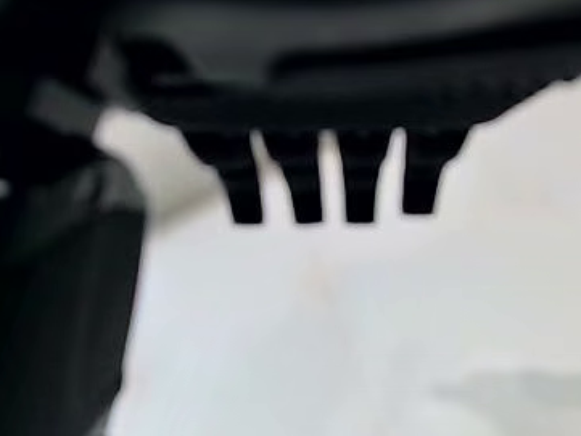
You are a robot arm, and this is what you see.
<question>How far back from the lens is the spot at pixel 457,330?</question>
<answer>approximately 311mm</answer>
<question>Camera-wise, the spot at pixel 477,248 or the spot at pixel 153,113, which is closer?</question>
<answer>the spot at pixel 153,113</answer>
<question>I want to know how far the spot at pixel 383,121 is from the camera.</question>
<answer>approximately 76mm</answer>
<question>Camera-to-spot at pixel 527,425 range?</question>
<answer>approximately 253mm</answer>
